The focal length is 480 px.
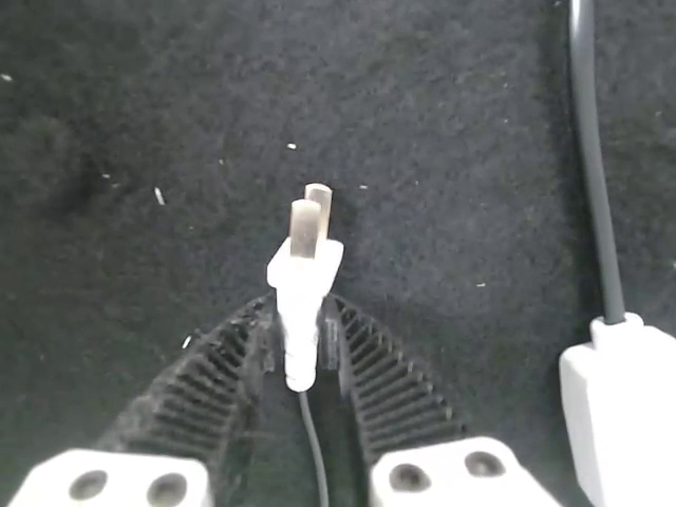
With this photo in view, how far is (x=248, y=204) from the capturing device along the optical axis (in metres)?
0.118

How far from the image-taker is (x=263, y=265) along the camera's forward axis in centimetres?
12.2

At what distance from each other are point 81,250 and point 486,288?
4.05 inches

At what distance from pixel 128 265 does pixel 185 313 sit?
19 mm

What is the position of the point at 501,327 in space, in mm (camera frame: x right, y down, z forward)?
(45, 22, 127)

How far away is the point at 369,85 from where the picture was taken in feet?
0.361

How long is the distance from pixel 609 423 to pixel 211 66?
0.410 feet

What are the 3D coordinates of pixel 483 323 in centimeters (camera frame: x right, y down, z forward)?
(4.0, 2.1, 12.7)

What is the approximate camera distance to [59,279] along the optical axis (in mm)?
122

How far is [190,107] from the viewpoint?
111mm

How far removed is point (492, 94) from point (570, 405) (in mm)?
84

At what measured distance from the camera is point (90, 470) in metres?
0.073

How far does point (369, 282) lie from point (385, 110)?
43 mm

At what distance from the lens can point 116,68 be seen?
0.109 metres

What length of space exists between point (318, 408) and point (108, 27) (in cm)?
10.7

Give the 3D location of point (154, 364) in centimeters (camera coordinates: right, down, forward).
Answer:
(-4.8, 3.2, 12.9)

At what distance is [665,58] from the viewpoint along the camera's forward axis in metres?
0.109

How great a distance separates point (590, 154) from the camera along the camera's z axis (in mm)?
113
